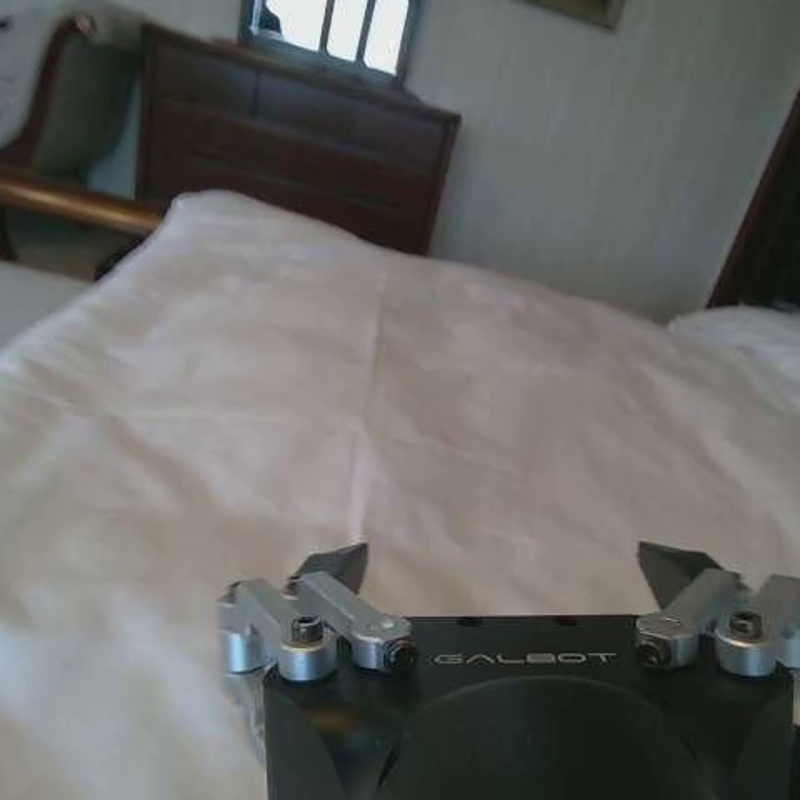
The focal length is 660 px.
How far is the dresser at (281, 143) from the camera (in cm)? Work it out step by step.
True span ≈ 113.4 cm
Edges: (142, 111), (444, 182)
Apparent span = √((444 − 142)² + (182 − 111)²) = 310 px
Distance from the camera = focal length × true span / apparent span = 660 × 113.4 / 310 = 241.4 cm
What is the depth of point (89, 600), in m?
0.311
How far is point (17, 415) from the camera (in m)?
0.441
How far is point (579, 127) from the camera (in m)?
3.049
